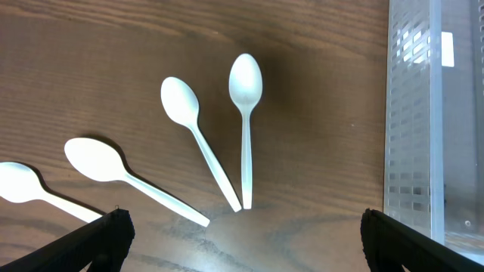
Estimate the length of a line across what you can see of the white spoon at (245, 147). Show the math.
Actual size ≈ 17.0 cm
Edges: (245, 54), (245, 208)
Size in the image = 208 - 54 = 154 px
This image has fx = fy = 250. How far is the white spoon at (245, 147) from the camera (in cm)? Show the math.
Depth = focal length × actual size / size in the image = 250 × 17.0 / 154 = 27.6 cm
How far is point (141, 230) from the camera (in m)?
0.253
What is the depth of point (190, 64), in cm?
28.6
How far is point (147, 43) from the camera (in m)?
0.289
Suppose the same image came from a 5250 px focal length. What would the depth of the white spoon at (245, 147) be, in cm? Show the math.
Depth = focal length × actual size / size in the image = 5250 × 17.0 / 154 = 579.5 cm
